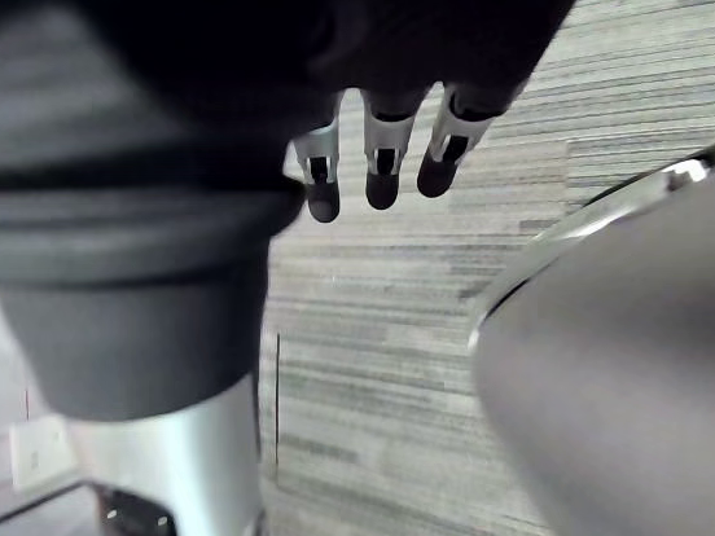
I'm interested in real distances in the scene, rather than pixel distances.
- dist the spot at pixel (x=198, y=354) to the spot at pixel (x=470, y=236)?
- Straight-line distance, the spot at pixel (x=198, y=354) to the spot at pixel (x=470, y=236): 619 mm.
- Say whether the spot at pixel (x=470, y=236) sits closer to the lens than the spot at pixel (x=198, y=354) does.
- No.
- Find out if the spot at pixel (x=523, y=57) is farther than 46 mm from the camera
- Yes.
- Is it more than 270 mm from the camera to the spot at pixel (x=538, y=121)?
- Yes.
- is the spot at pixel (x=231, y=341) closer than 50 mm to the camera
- No.
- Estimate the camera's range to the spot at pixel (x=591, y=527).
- The spot at pixel (x=591, y=527) sits 166 mm from the camera.
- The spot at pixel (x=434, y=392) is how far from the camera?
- By my estimate, the spot at pixel (x=434, y=392) is 660 mm from the camera.
